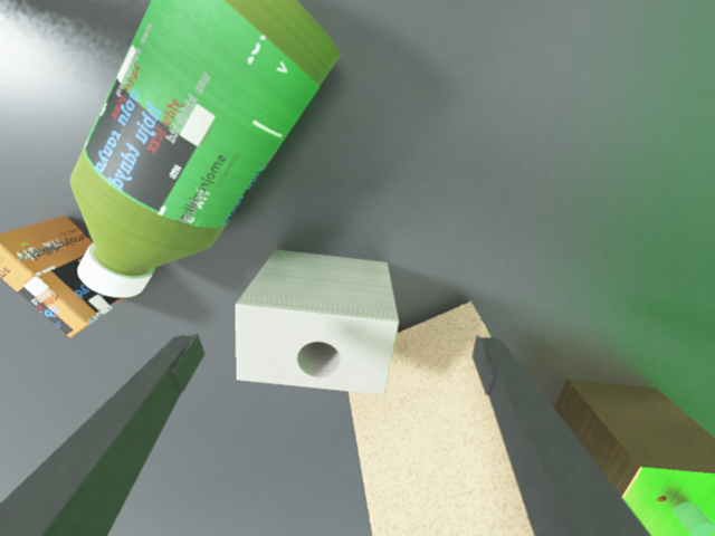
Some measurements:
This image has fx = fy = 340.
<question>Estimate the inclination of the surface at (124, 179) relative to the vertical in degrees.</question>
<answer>86 deg</answer>
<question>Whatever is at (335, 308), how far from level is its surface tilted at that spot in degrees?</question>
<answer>90 deg</answer>
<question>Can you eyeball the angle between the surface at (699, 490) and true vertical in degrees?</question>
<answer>90 deg</answer>
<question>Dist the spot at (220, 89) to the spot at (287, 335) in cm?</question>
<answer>9.7 cm</answer>
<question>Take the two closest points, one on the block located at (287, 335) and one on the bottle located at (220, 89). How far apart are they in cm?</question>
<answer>2.7 cm</answer>
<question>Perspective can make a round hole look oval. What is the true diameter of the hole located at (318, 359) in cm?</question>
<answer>2.0 cm</answer>
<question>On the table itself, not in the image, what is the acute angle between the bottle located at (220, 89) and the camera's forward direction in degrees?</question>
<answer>37 deg</answer>
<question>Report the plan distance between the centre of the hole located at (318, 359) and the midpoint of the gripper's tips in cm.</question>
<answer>3.6 cm</answer>
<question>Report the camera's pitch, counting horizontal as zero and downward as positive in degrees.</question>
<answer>68 deg</answer>
